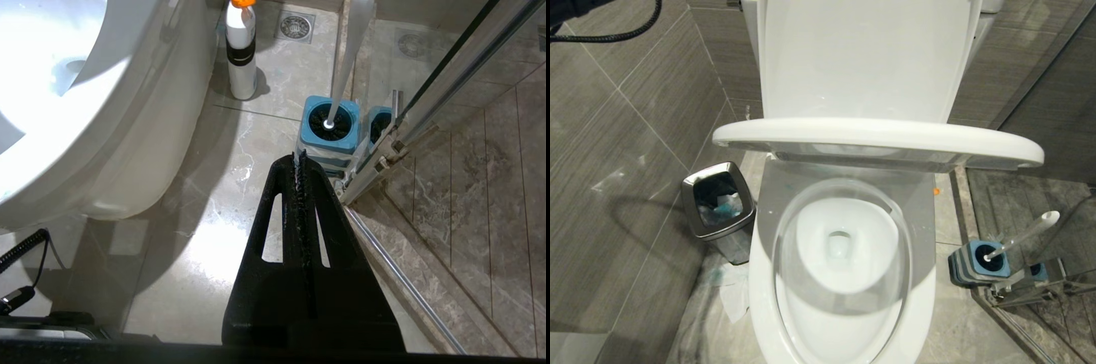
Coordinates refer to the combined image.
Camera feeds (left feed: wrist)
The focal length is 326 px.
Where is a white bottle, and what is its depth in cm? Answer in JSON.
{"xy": [241, 51], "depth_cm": 61.7}
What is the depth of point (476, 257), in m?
0.62
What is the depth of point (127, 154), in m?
0.42
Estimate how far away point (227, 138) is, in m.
0.74
